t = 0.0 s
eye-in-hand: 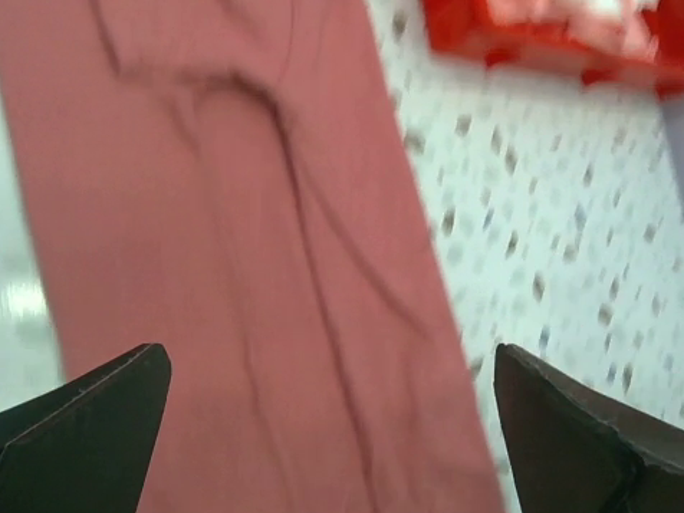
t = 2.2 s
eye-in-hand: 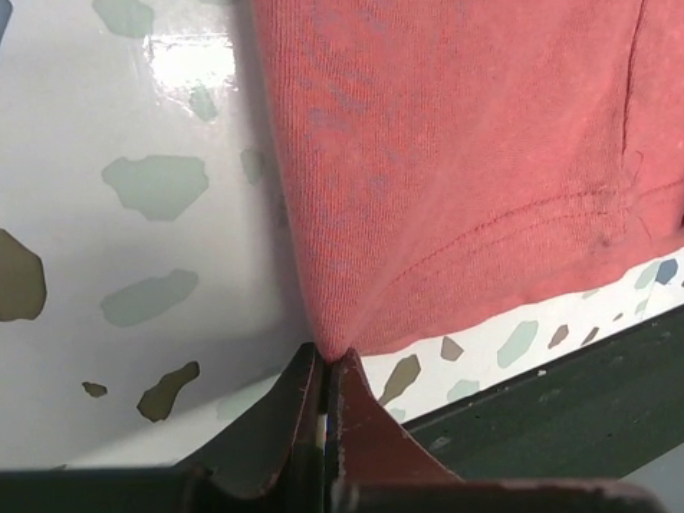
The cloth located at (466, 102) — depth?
132 mm
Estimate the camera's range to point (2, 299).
110 mm
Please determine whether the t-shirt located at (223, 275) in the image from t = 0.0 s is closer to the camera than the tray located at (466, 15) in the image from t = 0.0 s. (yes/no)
Yes
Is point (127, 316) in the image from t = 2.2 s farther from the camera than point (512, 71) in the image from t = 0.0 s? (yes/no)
No
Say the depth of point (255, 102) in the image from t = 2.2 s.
113 mm
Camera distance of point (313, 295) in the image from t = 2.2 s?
131 mm
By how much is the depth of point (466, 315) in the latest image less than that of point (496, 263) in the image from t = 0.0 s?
310 mm
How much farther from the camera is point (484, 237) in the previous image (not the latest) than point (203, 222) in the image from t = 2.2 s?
357 mm
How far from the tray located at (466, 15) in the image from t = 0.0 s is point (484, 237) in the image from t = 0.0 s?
179 mm
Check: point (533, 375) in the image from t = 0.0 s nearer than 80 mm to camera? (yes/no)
No
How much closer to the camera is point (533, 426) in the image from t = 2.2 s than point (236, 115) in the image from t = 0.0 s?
149 mm
